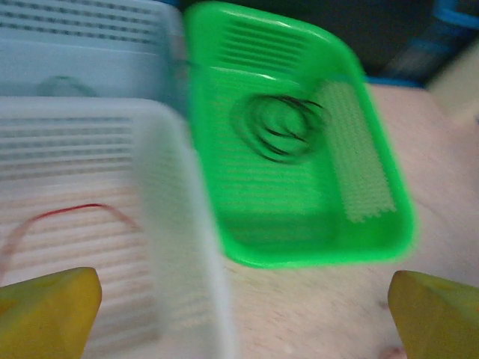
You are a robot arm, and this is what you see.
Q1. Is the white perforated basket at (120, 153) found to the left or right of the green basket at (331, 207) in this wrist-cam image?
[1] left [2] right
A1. [1]

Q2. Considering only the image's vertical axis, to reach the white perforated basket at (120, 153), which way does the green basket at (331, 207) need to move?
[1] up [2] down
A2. [1]

